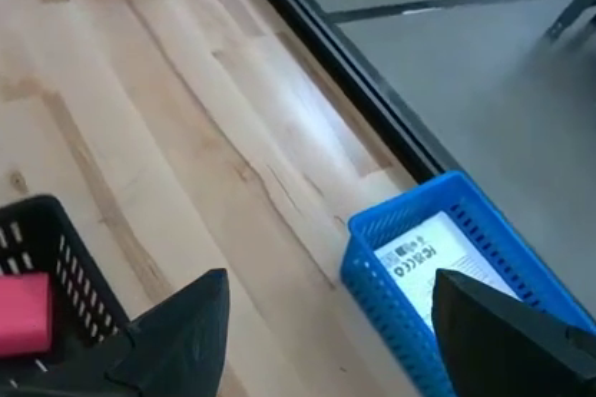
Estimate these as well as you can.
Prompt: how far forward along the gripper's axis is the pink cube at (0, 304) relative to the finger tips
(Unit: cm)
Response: The along-axis distance from the fingertips to the pink cube at (0, 304) works out to 9.5 cm.

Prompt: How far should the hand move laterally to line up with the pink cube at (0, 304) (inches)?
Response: Laterally, the pink cube at (0, 304) lies away from the gripper tips by 6.0 in left.

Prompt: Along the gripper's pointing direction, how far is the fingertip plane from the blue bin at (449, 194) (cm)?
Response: Moving straight along its axis, the tool tip reaches the level of the blue bin at (449, 194) after 23.2 cm.

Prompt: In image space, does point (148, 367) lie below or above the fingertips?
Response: Point (148, 367) appears below the fingertips in the frame.

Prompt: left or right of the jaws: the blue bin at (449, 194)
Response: Horizontally, the blue bin at (449, 194) is offset from the gripper to the right.

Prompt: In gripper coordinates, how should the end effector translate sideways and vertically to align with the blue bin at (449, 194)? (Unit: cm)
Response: Aligning the claw with the blue bin at (449, 194) in the end effector's frame takes 10.2 cm right and 5.2 cm down.

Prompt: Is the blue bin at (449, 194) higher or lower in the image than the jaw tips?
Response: The blue bin at (449, 194) is higher in the image.

